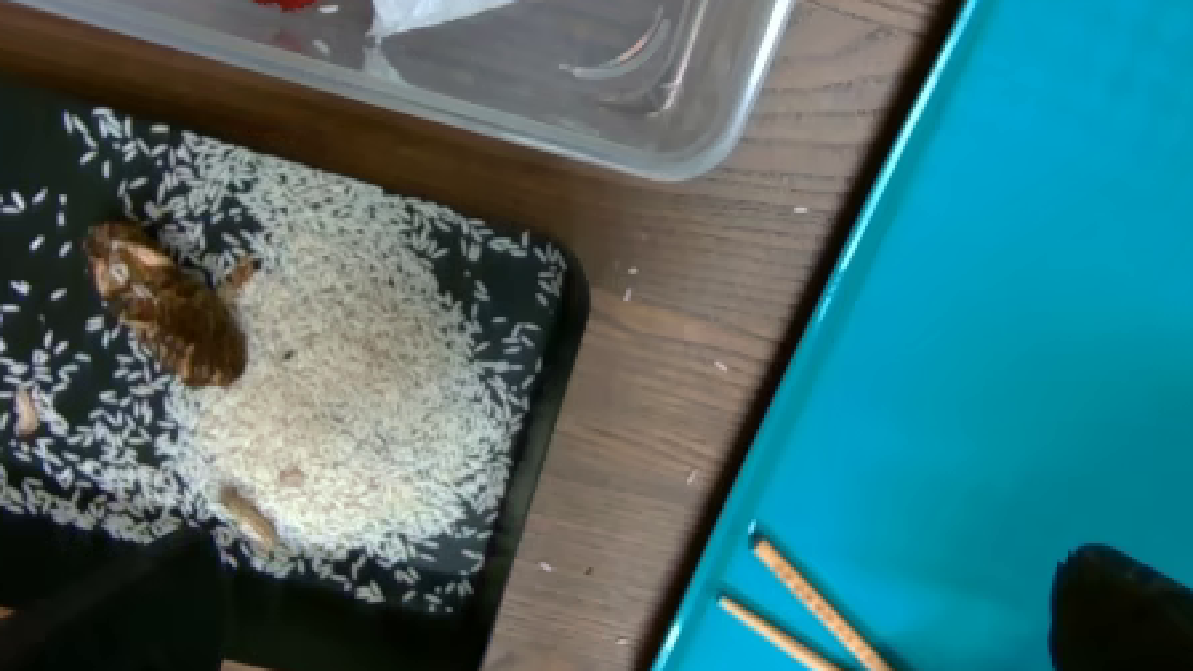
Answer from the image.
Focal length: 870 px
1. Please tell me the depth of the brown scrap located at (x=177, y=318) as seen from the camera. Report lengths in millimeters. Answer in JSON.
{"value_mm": 304}
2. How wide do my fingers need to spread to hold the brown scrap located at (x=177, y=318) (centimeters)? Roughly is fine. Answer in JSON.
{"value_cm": 3}
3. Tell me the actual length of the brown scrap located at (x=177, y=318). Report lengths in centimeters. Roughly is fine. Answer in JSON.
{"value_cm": 7}
